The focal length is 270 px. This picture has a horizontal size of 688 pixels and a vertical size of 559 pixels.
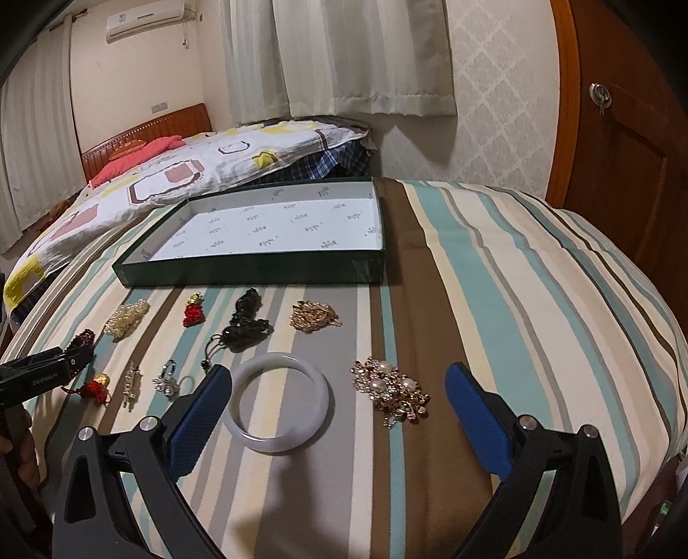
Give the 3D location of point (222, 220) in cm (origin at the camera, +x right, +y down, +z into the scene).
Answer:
(-17.6, -11.5, 37.2)

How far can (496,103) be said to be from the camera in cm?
51.6

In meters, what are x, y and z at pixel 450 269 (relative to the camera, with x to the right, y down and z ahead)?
(0.111, -0.024, 0.237)

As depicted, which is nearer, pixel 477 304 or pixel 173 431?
pixel 173 431

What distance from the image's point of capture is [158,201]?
22.78 inches

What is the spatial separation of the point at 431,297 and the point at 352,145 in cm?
89.6

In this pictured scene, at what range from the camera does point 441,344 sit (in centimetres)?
17.5

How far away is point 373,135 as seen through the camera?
36.51 inches

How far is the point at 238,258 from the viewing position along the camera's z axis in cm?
22.2

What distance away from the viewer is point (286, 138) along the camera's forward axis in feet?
2.70

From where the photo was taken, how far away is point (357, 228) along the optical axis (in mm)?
310

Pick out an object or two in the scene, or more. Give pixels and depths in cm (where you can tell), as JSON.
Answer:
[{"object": "white bangle", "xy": [280, 406]}, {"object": "patterned quilt", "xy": [184, 173], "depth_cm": 67.4}, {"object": "shallow dark green box", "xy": [258, 269], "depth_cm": 22.9}]

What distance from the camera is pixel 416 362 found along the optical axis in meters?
0.17

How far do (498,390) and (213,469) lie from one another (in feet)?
0.60

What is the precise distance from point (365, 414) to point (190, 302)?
0.616 feet

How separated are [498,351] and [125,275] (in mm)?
396

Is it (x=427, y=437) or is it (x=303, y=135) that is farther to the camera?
(x=303, y=135)

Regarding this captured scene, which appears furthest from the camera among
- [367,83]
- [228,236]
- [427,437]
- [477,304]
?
[367,83]
